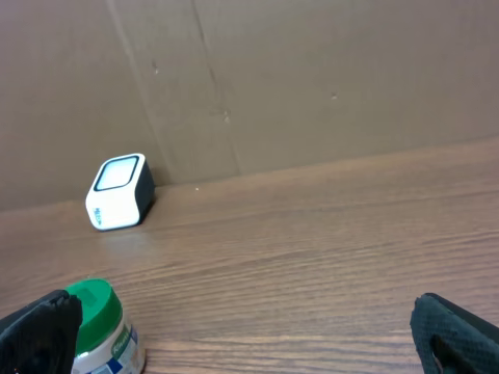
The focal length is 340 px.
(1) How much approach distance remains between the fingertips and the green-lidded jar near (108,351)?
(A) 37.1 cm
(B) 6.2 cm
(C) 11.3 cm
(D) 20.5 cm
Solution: (C)
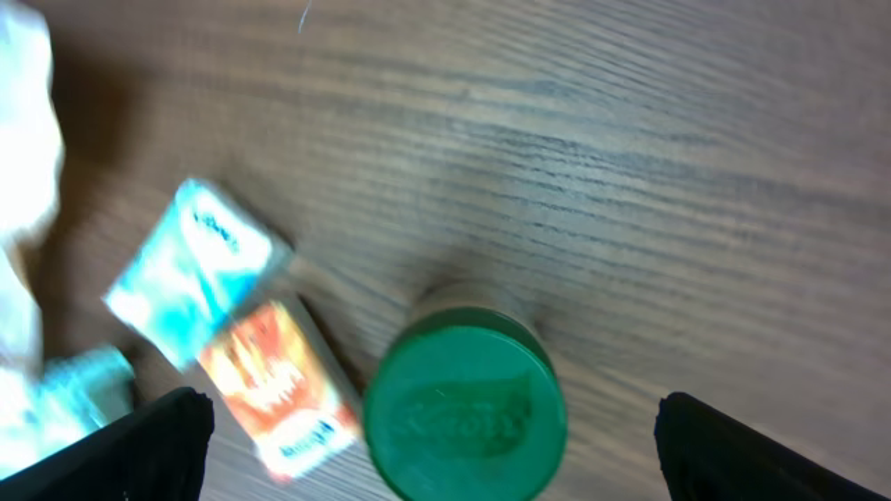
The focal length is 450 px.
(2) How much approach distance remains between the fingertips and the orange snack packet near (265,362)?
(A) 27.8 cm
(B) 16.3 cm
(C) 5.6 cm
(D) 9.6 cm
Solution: (D)
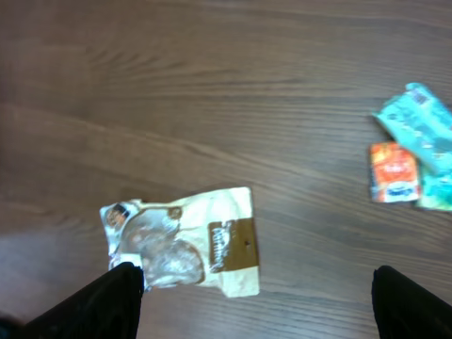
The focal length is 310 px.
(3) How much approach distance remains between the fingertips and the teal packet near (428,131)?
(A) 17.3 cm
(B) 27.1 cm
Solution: (B)
